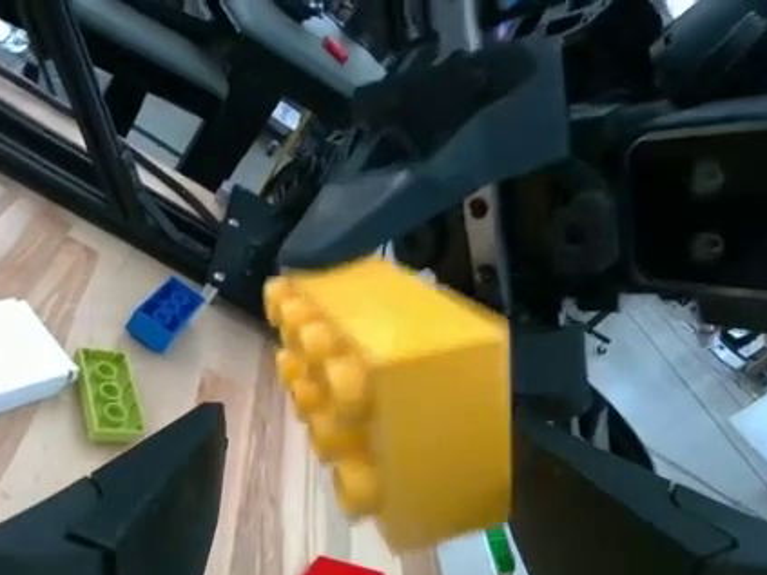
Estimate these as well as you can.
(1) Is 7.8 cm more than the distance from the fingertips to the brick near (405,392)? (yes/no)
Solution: Yes.
